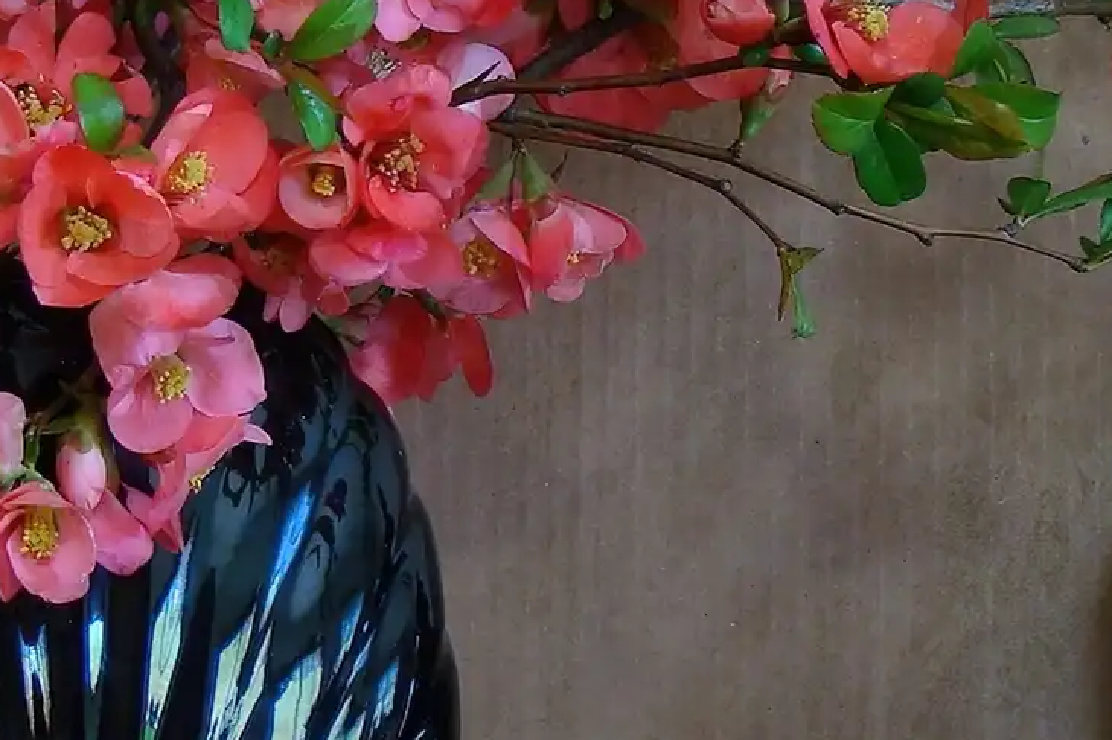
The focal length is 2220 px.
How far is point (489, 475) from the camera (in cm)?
70.9
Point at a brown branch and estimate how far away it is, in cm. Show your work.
Pixel: (760, 171)
Opposite edges: (491, 124), (1082, 264)
Span in the image = √((1082 - 491)² + (264 - 124)²) = 607 px
Real span ≈ 14.4 cm
Depth = focal length · real span / span in the image = 2220 · 14.4 / 607 = 52.7 cm
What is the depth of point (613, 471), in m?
0.707
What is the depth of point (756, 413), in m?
0.707
